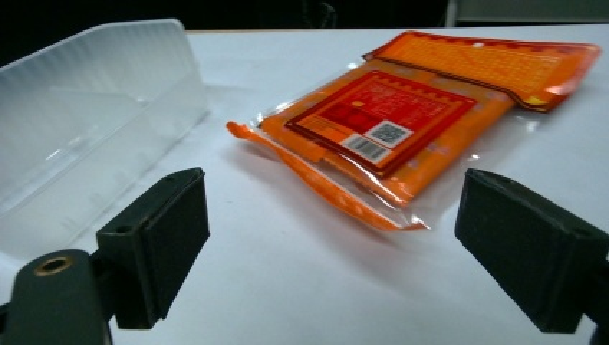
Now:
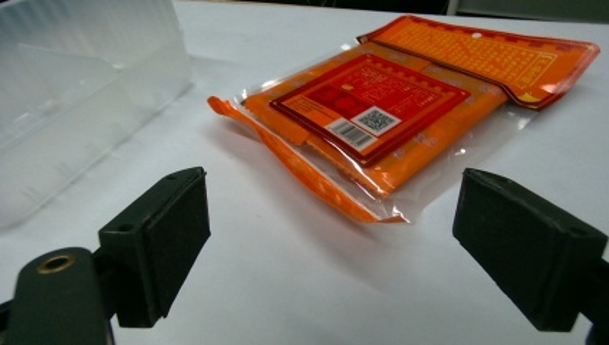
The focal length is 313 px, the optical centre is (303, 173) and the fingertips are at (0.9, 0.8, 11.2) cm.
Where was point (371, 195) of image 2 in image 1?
[390, 205]
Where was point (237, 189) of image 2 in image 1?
[260, 207]
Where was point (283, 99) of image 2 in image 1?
[297, 120]
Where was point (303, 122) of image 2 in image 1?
[319, 140]
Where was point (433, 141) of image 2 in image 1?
[445, 149]
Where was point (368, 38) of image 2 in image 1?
[373, 55]
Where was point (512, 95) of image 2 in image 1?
[518, 100]
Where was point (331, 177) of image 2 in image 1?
[349, 190]
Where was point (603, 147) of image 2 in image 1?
out of view
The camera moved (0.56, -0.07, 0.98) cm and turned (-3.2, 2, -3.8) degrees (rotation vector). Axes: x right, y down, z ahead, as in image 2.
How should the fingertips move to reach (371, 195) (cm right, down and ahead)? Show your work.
In image 1: (390, 205)
Lens distortion: small
Corrected for the turn = (390, 205) rotated by (3.2, -2, 3.8) degrees = (376, 192)
Shift in x = 376 - 371 = 5 px, too small to triangulate
Depth ≈ 18.2 cm
Right of the camera = (x - centre x) · depth / focal length = (371 - 303) · 18.2 / 313 = 4.0 cm
Down from the camera = (y - centre y) · depth / focal length = (195 - 173) · 18.2 / 313 = 1.3 cm
Offset = (right, down, depth) - fingertips = (4.0, 1.3, 18.2) - (0.9, 0.8, 11.2) = (3.1, 0.5, 7.0) cm
Between the fingers? no
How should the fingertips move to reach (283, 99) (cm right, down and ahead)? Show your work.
In image 1: (297, 120)
Lens distortion: small
Corrected for the turn = (297, 120) rotated by (3.2, -2, 3.8) degrees = (290, 101)
Shift in x = 290 - 283 = 7 px, too small to triangulate
Depth ≈ 24.2 cm
Right of the camera = (x - centre x) · depth / focal length = (283 - 303) · 24.2 / 313 = -1.5 cm
Down from the camera = (y - centre y) · depth / focal length = (99 - 173) · 24.2 / 313 = -5.7 cm
Offset = (right, down, depth) - fingertips = (-1.5, -5.7, 24.2) - (0.9, 0.8, 11.2) = (-2.4, -6.5, 13.0) cm
Between the fingers? no
